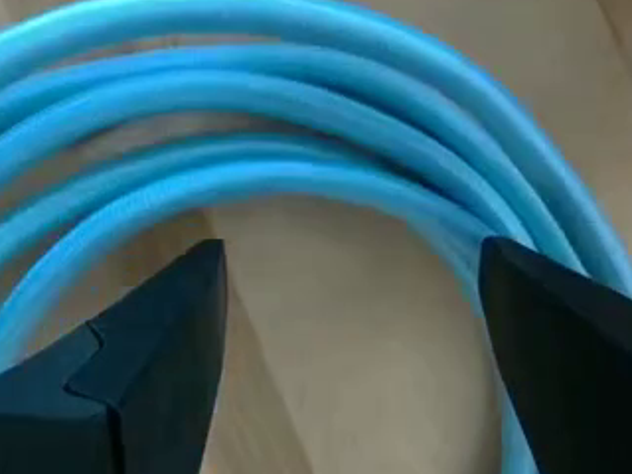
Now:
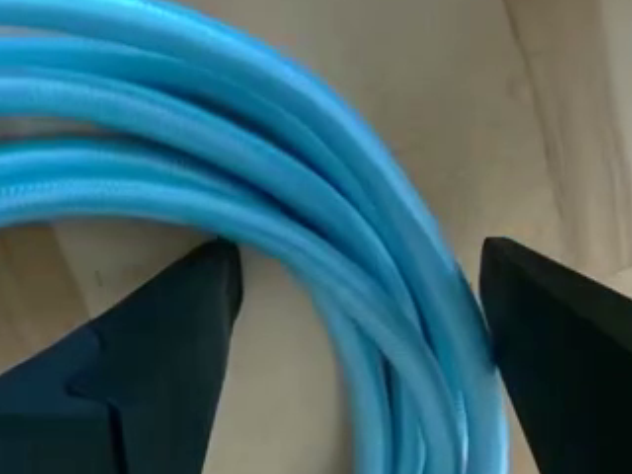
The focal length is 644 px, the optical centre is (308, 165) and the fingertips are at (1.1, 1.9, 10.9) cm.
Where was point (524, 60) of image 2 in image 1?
[626, 63]
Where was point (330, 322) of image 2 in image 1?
[472, 299]
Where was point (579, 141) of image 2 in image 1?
out of view
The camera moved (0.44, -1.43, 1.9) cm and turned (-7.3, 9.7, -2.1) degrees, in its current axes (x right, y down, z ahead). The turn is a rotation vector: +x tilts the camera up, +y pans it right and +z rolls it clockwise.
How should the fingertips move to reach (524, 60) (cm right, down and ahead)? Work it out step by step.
Same point in image 1: (626, 63)
Lens distortion: small
Corrected for the turn = (626, 63) rotated by (7.3, -9.7, 2.1) degrees = (511, -4)
Disparity in y = -4 - 60 = -64 px
Pixels from centre = -4 - 165 = -169 px
Depth = (focal length * move down - pixels from centre * move ahead) / disparity = (644 * (-1.43) - (-169) * 1.9) / (-64) = (-920.92 - (-321.1)) / (-64) = -599.82 / (-64) = 9.4 cm
Right of the camera = (x - centre x) * depth / focal length = (524 - 308) * 9.4 / 644 = 3.2 cm
Down from the camera = (y - centre y) * depth / focal length = (60 - 165) * 9.4 / 644 = -1.5 cm
Offset = (right, down, depth) - fingertips = (3.2, -1.5, 9.4) - (1.1, 1.9, 10.9) = (2.1, -3.4, -1.5) cm
Would closing now pinch that exact spot? no
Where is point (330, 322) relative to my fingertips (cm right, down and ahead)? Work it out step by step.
Same point in image 1: (472, 299)
Lens distortion: small
Corrected for the turn = (472, 299) rotated by (7.3, -9.7, 2.1) degrees = (354, 216)
Disparity in y = 216 - 322 = -106 px
Pixels from centre = 216 - 165 = 51 px
Depth = (focal length * move down - pixels from centre * move ahead) / disparity = (644 * (-1.43) - 51 * 1.9) / (-106) = (-920.92 - 96.9) / (-106) = -1017.82 / (-106) = 9.6 cm
Right of the camera = (x - centre x) * depth / focal length = (330 - 308) * 9.6 / 644 = 0.3 cm
Down from the camera = (y - centre y) * depth / focal length = (322 - 165) * 9.6 / 644 = 2.3 cm
Offset = (right, down, depth) - fingertips = (0.3, 2.3, 9.6) - (1.1, 1.9, 10.9) = (-0.8, 0.4, -1.3) cm
Would closing now pinch that exact spot? yes
